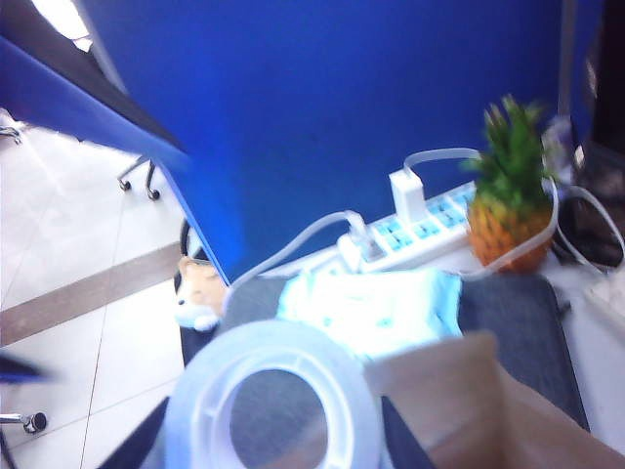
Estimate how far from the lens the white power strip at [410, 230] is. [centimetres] ~65.6cm.
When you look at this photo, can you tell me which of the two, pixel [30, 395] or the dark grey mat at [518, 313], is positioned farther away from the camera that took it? Pixel [30, 395].
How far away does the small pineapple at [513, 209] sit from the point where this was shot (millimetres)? ~511mm.
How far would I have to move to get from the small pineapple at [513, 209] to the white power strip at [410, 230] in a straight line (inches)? ~6.7in.
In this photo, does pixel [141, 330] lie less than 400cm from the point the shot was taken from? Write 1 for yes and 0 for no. 1
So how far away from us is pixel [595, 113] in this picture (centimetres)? ~43.4cm.
